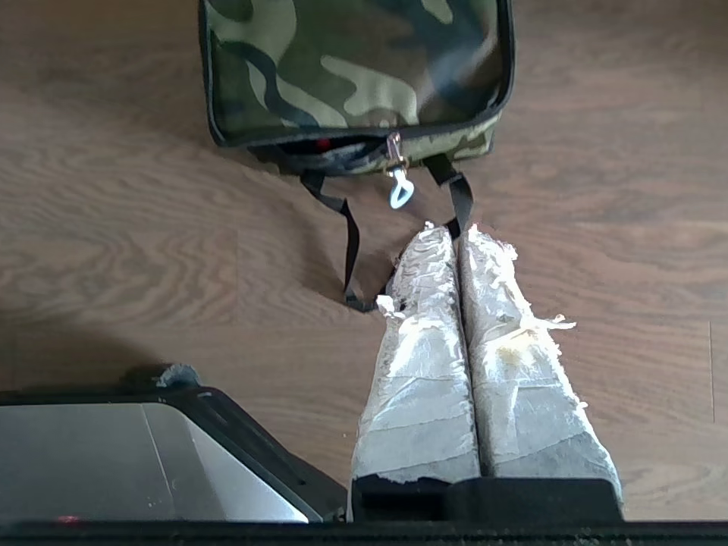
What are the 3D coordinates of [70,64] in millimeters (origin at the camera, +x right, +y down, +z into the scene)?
(-414, -297, 738)

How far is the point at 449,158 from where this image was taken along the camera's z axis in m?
0.54

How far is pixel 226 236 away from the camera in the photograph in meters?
0.69

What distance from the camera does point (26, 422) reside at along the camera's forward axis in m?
0.43

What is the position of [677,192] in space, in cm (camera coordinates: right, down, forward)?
(40.7, -10.4, 59.6)

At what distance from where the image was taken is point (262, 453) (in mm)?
432

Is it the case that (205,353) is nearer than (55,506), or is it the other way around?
(55,506)

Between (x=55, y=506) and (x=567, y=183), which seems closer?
(x=55, y=506)

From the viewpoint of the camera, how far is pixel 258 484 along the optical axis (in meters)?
0.41

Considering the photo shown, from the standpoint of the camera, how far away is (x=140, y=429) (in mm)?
414

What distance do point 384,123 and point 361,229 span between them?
186 mm

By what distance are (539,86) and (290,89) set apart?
1.119ft

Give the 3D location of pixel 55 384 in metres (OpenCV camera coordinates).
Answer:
(-0.420, 0.154, 0.712)

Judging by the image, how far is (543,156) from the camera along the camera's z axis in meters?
0.63

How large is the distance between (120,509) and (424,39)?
506mm

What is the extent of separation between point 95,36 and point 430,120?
0.54 meters

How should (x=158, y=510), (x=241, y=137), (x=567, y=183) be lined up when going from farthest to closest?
(x=567, y=183), (x=241, y=137), (x=158, y=510)

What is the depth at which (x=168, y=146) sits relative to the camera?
0.71 m

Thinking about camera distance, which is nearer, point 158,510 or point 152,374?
point 158,510

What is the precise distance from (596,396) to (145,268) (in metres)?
0.63

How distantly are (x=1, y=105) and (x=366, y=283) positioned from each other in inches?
23.09

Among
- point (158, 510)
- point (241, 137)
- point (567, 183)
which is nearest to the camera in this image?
point (158, 510)

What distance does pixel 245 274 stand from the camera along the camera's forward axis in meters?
0.68
